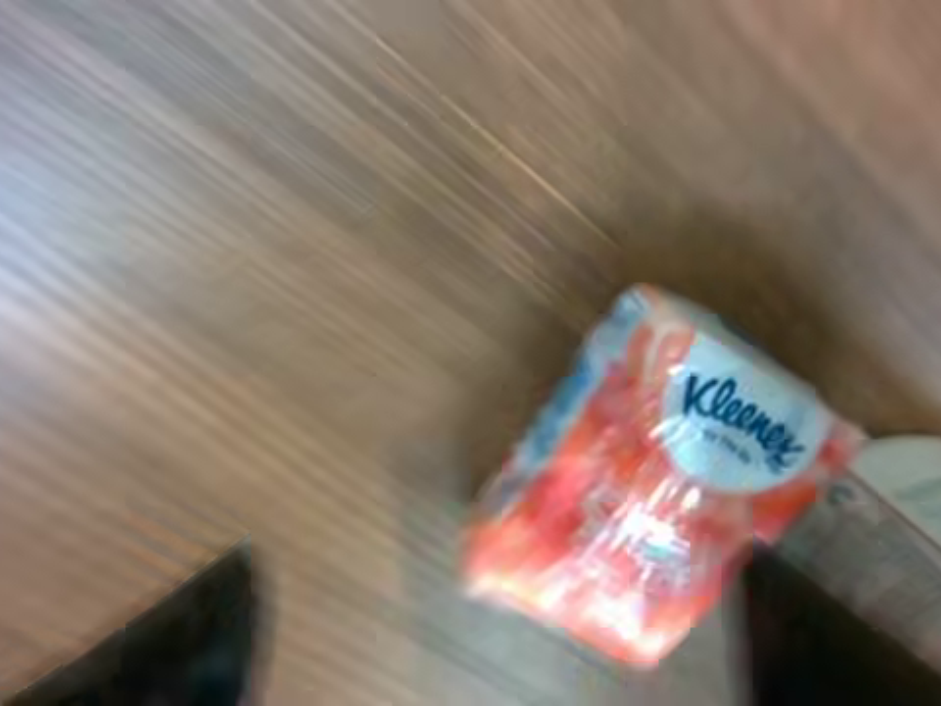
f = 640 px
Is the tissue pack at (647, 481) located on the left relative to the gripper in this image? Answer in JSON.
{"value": false}
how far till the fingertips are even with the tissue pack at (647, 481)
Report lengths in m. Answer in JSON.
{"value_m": 0.027}
